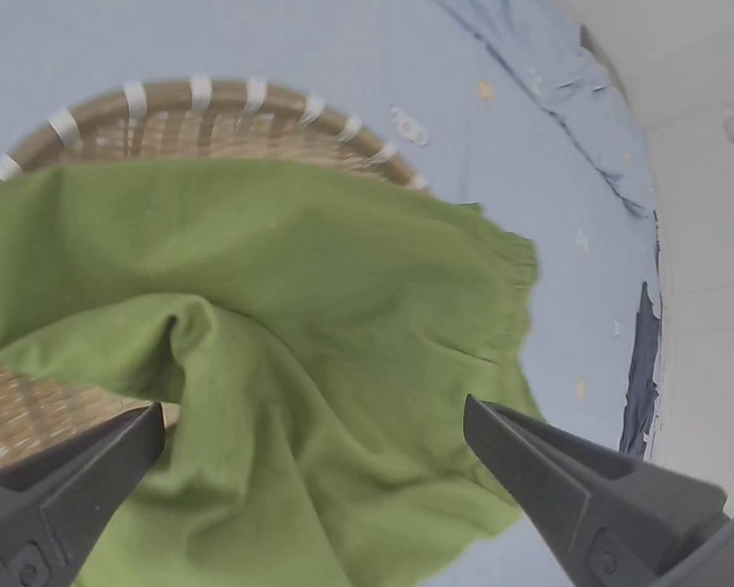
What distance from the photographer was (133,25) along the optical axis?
15.2cm

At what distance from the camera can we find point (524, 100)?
46.5 centimetres

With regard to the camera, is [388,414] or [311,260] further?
[388,414]

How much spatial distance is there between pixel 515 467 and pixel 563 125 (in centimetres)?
68.6

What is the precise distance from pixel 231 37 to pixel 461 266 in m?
0.244

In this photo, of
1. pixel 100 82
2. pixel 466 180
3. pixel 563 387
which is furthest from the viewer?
pixel 563 387

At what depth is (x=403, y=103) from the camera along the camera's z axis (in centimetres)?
29.6

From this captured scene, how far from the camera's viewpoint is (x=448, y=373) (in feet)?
0.551

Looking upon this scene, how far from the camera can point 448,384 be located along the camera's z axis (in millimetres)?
169

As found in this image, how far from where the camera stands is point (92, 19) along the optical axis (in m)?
0.133

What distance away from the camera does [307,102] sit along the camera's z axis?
14.7 cm

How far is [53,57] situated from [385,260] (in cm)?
25.8

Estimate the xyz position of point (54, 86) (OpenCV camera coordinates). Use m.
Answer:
(-0.199, -0.129, 0.125)

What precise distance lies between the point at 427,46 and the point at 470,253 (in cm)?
33.2

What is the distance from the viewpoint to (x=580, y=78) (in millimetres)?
530

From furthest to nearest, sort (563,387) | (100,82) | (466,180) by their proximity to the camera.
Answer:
(563,387)
(466,180)
(100,82)

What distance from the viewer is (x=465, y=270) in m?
0.155

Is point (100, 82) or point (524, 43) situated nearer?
point (100, 82)

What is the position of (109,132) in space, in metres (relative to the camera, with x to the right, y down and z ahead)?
(-0.109, -0.066, 0.102)

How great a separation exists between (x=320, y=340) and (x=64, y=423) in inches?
5.61

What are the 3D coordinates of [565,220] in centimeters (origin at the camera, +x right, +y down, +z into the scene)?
(31.9, -10.7, 48.4)

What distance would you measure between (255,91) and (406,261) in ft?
0.351
